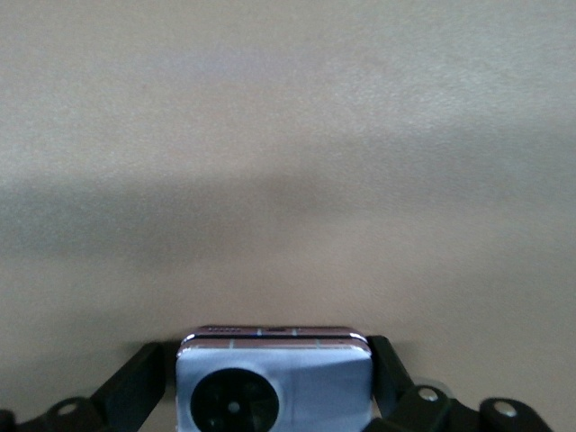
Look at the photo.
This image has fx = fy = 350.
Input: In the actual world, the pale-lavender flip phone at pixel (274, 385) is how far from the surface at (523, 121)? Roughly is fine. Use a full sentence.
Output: Measured point to point, the pale-lavender flip phone at pixel (274, 385) and the surface at (523, 121) are 13 cm apart.
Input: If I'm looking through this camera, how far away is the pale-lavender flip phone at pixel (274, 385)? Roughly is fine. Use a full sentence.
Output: The depth of the pale-lavender flip phone at pixel (274, 385) is 12 cm.
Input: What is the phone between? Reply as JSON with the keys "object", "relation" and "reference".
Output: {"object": "phone", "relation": "between", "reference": "two black gripper fingers"}
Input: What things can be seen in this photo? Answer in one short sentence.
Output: A pale phone, black gripper fingers with screws, and a plain beige-grey surface.
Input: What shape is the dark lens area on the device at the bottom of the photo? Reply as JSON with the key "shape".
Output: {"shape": "circle"}
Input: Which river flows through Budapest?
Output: The Danube
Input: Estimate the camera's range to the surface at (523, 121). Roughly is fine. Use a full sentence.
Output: Seen from the camera, the surface at (523, 121) lies at a depth of 13 cm.
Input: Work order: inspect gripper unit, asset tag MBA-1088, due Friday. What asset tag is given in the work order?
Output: MBA-1088
